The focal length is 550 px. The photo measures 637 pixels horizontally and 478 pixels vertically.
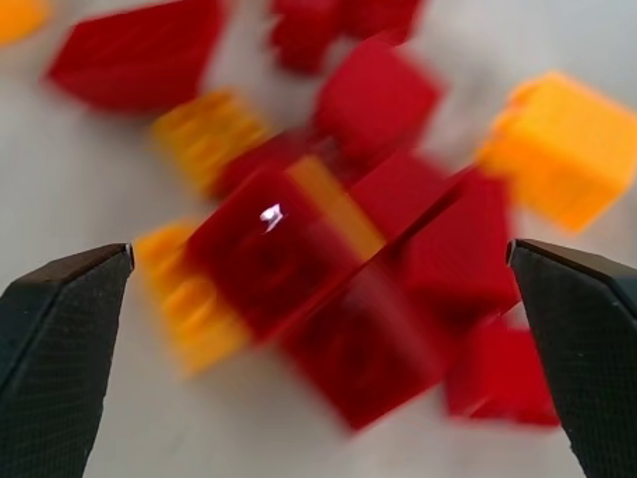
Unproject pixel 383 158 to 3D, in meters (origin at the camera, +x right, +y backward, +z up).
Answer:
(0.020, -0.169, 0.025)

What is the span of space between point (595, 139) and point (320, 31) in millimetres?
96

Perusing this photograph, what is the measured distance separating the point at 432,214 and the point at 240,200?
55 mm

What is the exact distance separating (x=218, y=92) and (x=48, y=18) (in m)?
0.08

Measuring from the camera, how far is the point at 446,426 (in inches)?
6.01

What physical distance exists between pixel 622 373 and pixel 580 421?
1.4 cm

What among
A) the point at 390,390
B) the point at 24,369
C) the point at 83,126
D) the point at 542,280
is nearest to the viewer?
the point at 24,369

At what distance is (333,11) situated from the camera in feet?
0.63

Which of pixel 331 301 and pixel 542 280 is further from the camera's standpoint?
pixel 331 301

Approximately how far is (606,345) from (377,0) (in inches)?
6.34

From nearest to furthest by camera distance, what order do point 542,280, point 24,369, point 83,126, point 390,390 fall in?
point 24,369 < point 542,280 < point 390,390 < point 83,126

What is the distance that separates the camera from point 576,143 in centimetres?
16.9

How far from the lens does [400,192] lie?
0.16 m

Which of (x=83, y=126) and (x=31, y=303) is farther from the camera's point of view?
(x=83, y=126)

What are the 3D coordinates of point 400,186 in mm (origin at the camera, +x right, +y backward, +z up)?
(23, -158, 15)

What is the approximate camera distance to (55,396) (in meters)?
0.07

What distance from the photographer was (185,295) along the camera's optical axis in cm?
14.6

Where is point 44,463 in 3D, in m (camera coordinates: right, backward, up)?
(-0.034, -0.067, -0.027)

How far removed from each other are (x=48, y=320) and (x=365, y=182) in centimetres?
10.4

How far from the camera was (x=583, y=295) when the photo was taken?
0.08 m

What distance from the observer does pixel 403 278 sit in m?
0.15

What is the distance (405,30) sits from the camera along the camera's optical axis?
209mm
